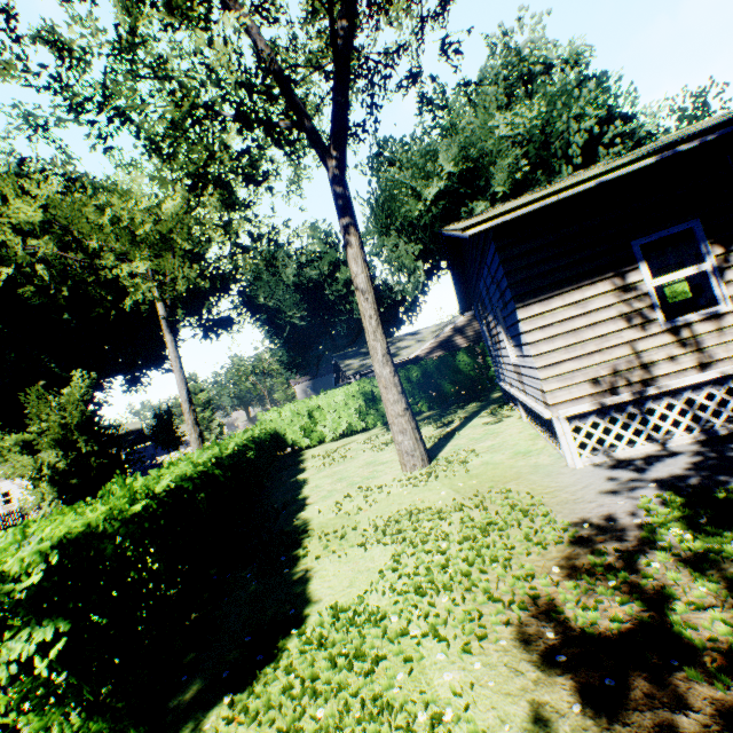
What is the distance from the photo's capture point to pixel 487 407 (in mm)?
16641

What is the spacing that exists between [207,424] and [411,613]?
76.2 metres

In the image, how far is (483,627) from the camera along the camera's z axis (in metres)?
3.53

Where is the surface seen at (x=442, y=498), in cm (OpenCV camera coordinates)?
(150, 261, 723)

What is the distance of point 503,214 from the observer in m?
5.65

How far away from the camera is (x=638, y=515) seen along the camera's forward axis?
4578mm

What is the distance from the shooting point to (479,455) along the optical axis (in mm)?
9422

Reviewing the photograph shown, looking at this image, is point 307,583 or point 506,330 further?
point 506,330

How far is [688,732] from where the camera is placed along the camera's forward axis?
86.8 inches

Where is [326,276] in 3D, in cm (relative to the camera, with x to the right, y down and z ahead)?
(-554, -1261, 5141)

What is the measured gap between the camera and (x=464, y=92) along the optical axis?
16.3 metres

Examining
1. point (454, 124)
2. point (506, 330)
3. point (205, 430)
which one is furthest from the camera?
point (205, 430)

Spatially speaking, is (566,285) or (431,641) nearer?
(431,641)

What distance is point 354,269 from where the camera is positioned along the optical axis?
1023 cm

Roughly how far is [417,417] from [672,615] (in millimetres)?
17834

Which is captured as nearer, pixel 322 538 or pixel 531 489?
pixel 531 489

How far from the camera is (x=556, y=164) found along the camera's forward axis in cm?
2498

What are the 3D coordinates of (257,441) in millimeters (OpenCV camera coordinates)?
(-4320, 2963, 14477)

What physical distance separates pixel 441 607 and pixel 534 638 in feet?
3.48

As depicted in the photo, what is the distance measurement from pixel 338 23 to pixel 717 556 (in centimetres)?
1416

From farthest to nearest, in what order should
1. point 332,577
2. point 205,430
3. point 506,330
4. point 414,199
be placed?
point 205,430 → point 414,199 → point 506,330 → point 332,577

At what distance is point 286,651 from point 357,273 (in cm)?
842

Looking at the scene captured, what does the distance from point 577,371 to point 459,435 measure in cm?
632
